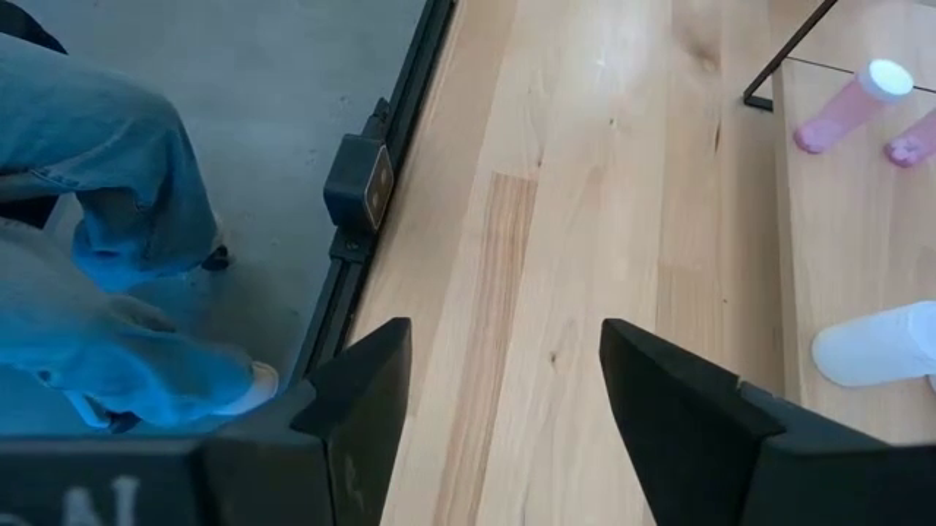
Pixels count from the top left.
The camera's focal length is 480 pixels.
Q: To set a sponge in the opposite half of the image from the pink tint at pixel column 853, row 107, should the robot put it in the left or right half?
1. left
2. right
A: 1
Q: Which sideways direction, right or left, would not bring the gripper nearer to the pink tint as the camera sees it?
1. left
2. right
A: 1
